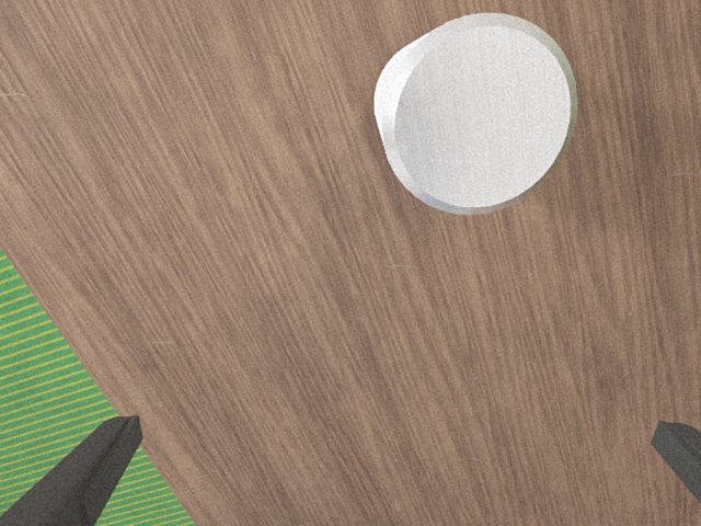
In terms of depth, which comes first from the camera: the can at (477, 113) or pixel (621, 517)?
The can at (477, 113) is the nearer one.
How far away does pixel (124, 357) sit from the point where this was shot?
Estimated at 339 millimetres.
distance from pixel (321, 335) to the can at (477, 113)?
They're about 214 millimetres apart.
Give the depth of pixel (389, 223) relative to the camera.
Roughly 293 millimetres from the viewpoint.
